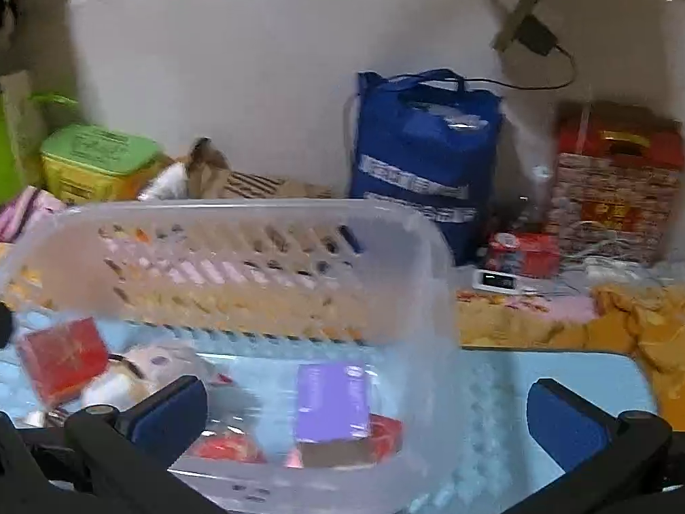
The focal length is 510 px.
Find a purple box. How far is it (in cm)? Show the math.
Location: (334, 410)
Endpoints: (297, 403), (367, 403)
Size in the image = 367 - 297 = 70 px
Actual size ≈ 3.6 cm
Depth = focal length · actual size / size in the image = 510 · 3.6 / 70 = 26.2 cm
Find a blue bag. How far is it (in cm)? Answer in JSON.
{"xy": [425, 143], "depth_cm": 80.2}
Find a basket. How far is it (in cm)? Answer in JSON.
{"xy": [274, 287], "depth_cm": 34.3}
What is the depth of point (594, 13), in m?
0.744
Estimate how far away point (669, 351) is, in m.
0.654
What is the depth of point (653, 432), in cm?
7.7
